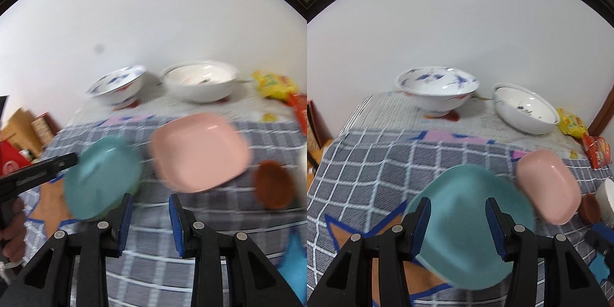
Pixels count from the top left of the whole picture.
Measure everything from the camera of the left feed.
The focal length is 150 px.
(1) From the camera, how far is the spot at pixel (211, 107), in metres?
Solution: 0.308 metres
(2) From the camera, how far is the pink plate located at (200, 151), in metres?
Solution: 0.236 metres
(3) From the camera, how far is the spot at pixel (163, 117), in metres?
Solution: 0.309 metres
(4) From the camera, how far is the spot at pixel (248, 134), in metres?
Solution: 0.237 metres
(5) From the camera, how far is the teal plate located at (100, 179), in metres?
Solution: 0.245 metres
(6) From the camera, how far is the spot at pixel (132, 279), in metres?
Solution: 0.136 metres
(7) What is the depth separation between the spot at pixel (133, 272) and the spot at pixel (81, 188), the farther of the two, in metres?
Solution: 0.097 metres
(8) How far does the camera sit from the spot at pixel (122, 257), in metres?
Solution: 0.159 metres
